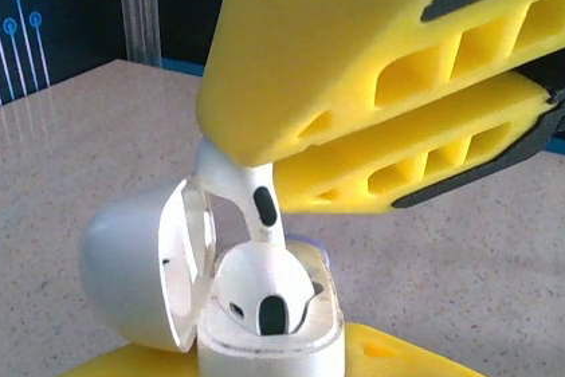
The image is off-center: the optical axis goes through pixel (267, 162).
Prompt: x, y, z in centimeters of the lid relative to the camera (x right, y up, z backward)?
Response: [-1.4, -1.0, -6.4]

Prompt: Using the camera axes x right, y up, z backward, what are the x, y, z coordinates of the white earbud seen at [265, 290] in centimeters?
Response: [0.0, -1.6, -6.7]

